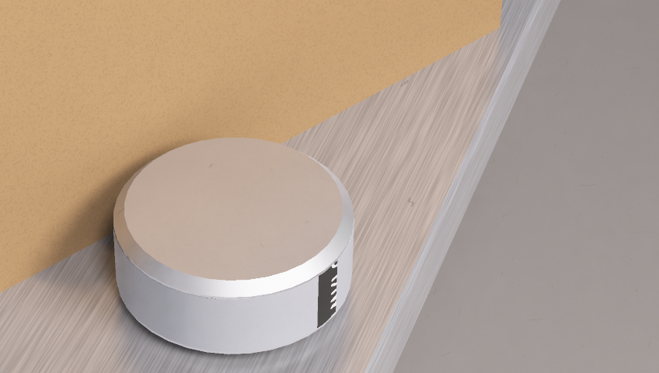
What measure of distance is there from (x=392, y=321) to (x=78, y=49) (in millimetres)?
147

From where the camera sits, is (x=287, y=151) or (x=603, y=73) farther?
(x=603, y=73)

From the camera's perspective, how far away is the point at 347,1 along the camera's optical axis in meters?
0.824

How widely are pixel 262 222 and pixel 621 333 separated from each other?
3.677 feet

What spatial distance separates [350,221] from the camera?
0.759m

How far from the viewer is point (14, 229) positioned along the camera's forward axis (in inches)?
29.98

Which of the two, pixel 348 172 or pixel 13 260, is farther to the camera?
pixel 348 172

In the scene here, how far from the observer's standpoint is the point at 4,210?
75.3cm

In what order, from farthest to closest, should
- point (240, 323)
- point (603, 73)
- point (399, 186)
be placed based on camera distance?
point (603, 73), point (399, 186), point (240, 323)

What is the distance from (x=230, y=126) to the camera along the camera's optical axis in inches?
32.07

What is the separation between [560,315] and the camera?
1.850 m

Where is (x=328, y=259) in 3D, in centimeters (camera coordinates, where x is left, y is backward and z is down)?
(0.0, -74.3, 2.5)

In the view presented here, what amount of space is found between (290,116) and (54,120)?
0.121 m

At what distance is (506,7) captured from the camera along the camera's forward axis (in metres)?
0.915

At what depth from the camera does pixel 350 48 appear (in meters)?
0.841

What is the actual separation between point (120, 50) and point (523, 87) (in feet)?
4.488

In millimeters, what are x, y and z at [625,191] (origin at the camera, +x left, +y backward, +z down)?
(-272, -1977, 5)

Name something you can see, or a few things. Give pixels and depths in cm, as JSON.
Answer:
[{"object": "can", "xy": [233, 245], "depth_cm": 74.3}]
